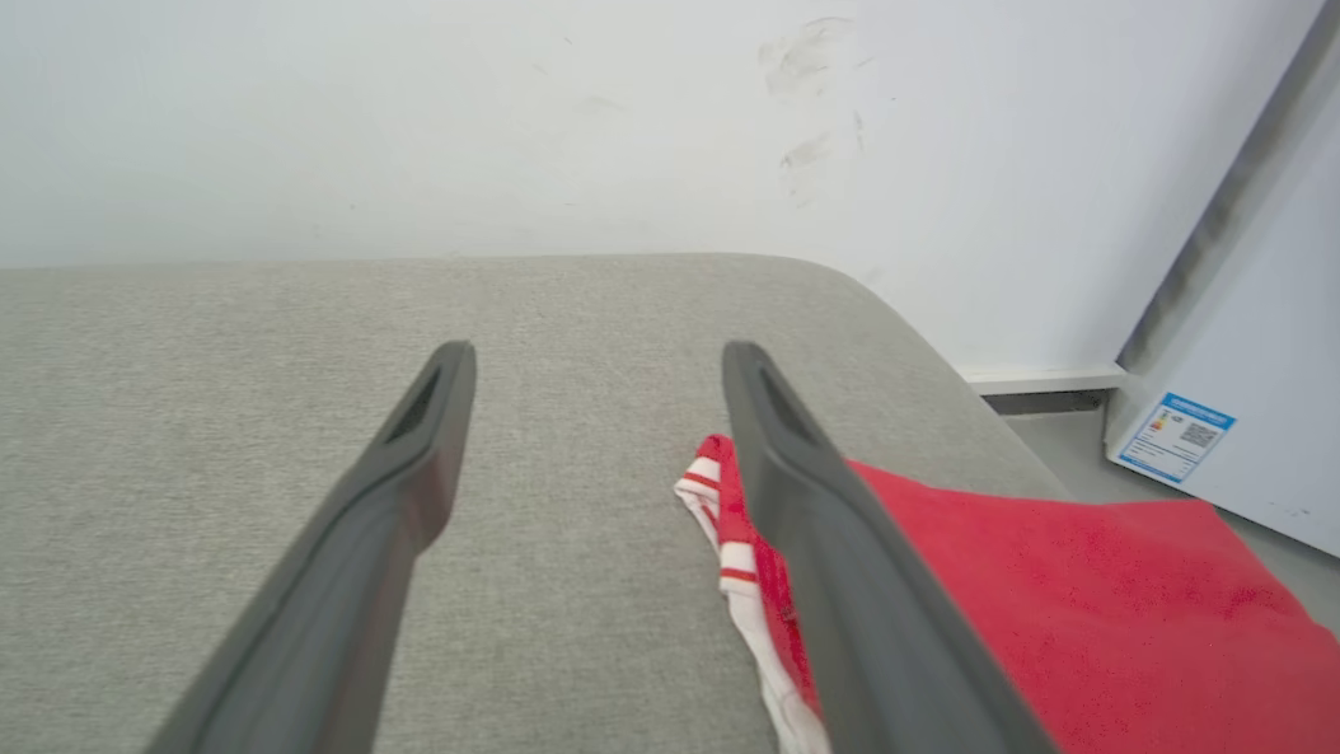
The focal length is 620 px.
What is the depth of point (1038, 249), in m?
0.70
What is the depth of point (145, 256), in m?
0.60
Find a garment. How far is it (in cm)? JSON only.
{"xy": [1194, 689], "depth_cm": 17.9}
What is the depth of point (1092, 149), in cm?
63.9
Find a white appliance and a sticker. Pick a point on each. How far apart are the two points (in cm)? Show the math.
White appliance: at (1256, 418), depth ≈ 63.7 cm
Sticker: at (1182, 429), depth ≈ 69.0 cm
Offset across the image ≈ 4.2 cm
Depth offset = 69.0 - 63.7 = 5.3 cm
Distance = √(offset across the image² + depth offset²) = √(4.2² + 5.3²) = 6.8 cm
